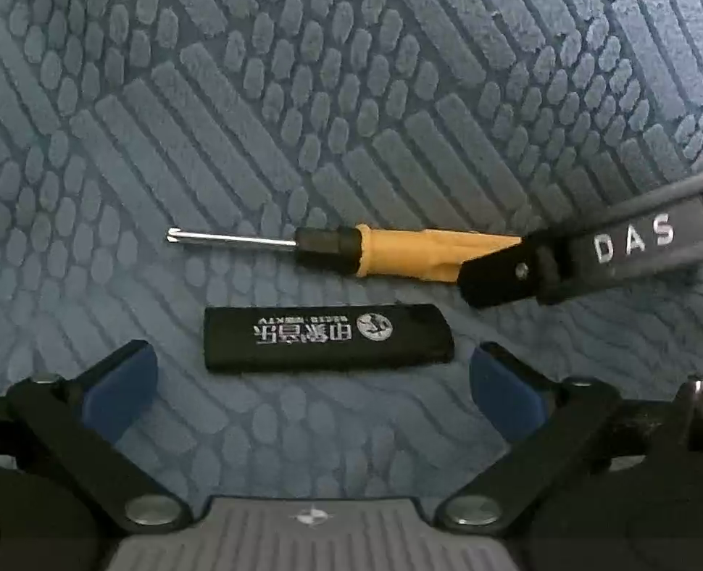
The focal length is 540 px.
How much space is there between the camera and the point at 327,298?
0.19 m

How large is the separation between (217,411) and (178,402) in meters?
0.01

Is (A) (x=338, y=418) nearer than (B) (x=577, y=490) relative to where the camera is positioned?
No

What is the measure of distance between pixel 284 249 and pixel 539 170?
10.5cm

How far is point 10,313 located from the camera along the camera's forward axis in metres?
0.15

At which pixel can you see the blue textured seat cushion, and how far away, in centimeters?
(317,22), 16.3 centimeters

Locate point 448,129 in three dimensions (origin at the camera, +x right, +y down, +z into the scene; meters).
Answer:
(0.036, -0.056, 0.190)

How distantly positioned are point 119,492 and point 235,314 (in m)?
0.11

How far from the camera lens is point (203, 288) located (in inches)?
7.17

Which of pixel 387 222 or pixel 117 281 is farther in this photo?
pixel 387 222

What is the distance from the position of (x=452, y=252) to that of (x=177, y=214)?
0.10m

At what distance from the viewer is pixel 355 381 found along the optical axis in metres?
0.18

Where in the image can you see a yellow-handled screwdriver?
(389,250)

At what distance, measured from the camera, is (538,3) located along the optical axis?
0.16 m

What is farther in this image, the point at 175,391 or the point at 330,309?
the point at 330,309

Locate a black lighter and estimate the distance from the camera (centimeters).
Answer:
(327, 340), 17.7 centimeters

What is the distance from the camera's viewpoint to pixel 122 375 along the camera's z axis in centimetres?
11.3

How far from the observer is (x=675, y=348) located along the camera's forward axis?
0.22m

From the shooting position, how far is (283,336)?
0.572 feet

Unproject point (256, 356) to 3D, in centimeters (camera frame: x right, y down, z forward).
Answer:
(-2.9, 2.2, 16.7)
